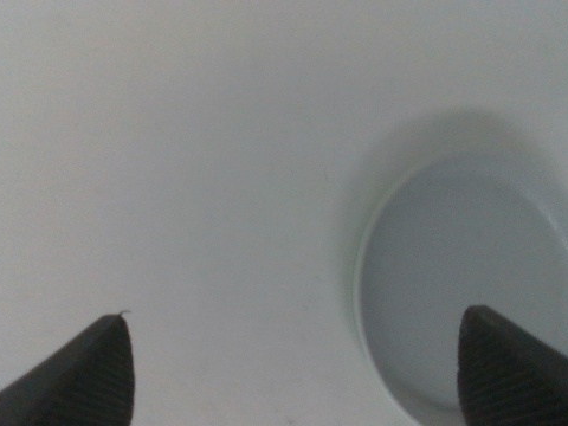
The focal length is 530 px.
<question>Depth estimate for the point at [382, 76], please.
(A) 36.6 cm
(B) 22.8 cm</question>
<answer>A</answer>
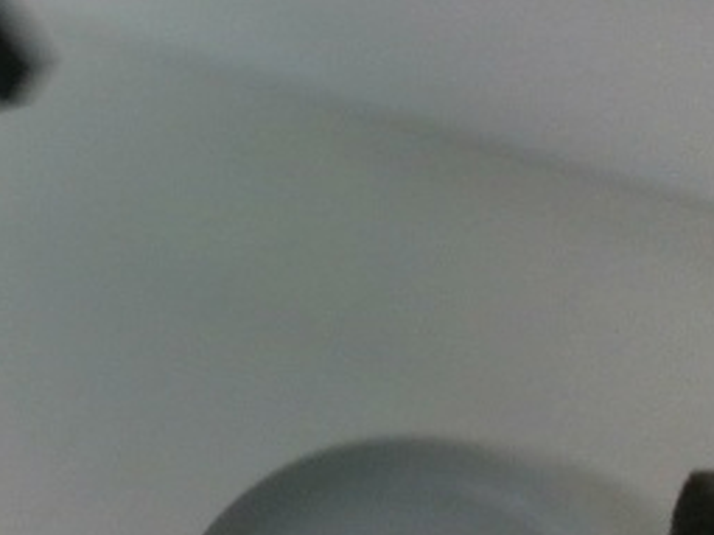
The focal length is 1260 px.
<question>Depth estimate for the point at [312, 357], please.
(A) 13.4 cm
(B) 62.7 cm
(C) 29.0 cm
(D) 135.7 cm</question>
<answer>B</answer>
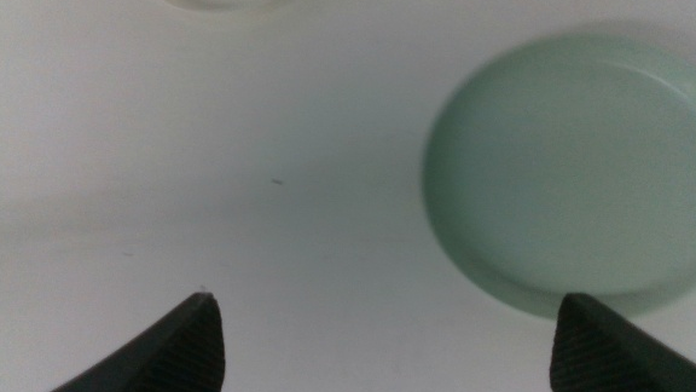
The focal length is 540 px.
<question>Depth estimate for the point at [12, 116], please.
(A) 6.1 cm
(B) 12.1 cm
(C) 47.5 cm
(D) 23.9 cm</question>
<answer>C</answer>
